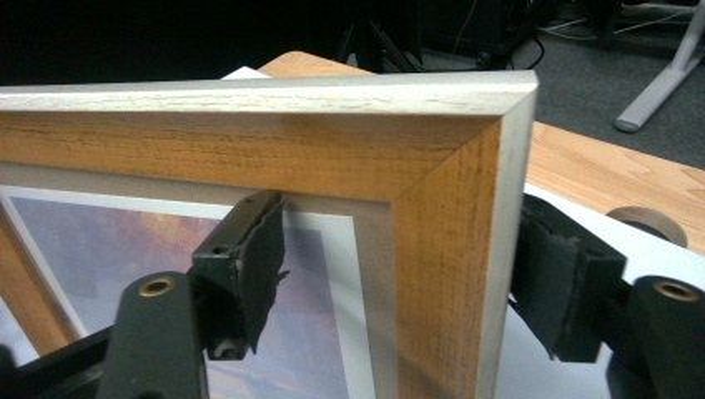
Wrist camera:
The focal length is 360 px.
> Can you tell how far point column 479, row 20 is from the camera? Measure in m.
1.356
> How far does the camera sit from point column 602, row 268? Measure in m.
0.063
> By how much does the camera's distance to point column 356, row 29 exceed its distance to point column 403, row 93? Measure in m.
1.395
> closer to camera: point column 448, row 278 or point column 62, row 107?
point column 448, row 278
